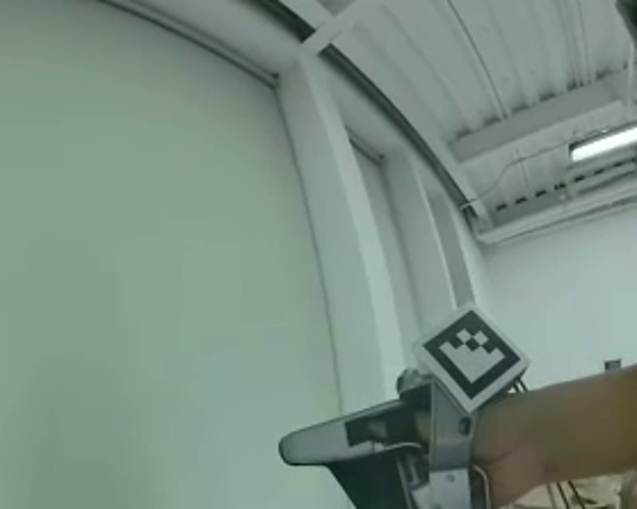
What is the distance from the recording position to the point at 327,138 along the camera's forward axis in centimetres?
141.0

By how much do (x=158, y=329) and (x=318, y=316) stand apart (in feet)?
2.054

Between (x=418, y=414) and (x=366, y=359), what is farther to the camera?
(x=366, y=359)

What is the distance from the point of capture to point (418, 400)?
0.248 metres

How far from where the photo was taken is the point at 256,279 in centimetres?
97.5

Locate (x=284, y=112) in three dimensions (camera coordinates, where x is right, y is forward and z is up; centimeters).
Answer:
(-11.6, 154.5, 60.2)

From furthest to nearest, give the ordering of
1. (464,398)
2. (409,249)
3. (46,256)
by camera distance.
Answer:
(409,249), (46,256), (464,398)

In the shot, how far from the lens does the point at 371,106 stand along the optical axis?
2.061 m

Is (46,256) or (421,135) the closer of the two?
(46,256)

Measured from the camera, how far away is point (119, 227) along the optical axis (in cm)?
66.9

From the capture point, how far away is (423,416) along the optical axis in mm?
243

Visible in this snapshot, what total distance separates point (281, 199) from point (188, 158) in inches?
15.45

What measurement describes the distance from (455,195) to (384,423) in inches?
135.68

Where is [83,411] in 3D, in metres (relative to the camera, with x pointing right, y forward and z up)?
(-0.386, 0.443, -0.252)

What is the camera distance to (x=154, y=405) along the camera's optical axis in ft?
1.854

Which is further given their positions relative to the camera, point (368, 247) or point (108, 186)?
point (368, 247)

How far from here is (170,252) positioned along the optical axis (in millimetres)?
756

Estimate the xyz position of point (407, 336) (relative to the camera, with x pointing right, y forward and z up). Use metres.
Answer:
(0.459, 1.810, -0.390)

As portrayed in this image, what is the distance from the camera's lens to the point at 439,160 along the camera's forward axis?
2.781 metres

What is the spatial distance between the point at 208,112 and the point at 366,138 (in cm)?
125.6

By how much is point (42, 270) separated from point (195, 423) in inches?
17.43

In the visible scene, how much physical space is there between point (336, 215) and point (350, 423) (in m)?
1.094

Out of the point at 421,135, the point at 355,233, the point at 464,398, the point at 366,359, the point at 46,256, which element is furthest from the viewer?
the point at 421,135
